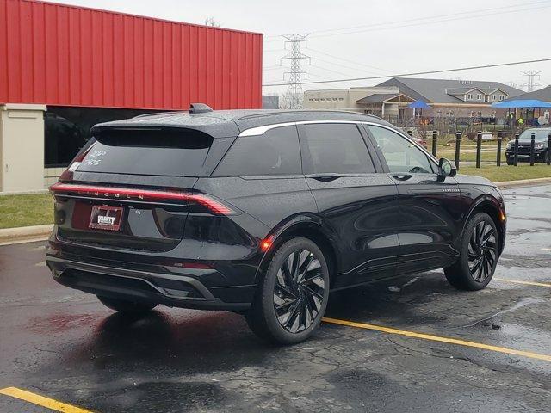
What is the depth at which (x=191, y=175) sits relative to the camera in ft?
17.3

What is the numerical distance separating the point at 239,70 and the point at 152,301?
17349 mm

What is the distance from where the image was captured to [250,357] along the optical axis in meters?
5.49

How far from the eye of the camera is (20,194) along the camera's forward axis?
15148mm

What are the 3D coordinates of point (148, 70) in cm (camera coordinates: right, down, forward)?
(-328, -352, 1950)

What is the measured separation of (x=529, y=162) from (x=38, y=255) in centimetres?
2510

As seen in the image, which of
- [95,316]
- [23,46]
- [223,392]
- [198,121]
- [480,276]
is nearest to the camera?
[223,392]

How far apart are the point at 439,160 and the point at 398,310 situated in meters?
1.57

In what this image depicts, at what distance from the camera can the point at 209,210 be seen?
515cm

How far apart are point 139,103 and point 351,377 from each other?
50.6 feet

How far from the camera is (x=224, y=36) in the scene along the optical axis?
2139cm

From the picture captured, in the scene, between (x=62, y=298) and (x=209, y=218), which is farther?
(x=62, y=298)

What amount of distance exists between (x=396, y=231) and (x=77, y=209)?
2.77 m

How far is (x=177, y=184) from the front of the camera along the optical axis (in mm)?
5234

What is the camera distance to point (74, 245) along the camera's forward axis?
18.5 ft

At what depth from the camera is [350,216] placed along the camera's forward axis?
6.21 m

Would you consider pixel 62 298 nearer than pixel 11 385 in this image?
No

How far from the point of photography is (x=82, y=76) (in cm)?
1800

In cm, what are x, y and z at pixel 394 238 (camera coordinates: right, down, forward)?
(105, 29, 667)

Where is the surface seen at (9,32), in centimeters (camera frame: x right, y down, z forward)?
(-577, -379, 1641)

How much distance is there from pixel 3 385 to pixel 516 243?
332 inches

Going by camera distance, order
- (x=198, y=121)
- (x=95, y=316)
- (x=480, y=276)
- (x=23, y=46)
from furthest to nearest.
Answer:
(x=23, y=46), (x=480, y=276), (x=95, y=316), (x=198, y=121)
